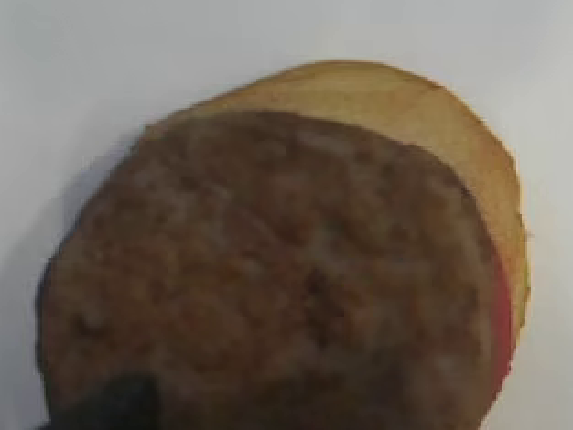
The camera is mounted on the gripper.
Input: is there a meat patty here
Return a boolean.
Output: True
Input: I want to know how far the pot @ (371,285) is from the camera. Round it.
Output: I don't see a pot.
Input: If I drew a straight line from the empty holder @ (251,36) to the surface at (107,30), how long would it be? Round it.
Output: This image doesn't seem to have an empty holder in it.
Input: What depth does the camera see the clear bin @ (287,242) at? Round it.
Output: I can't spot any clear bin.
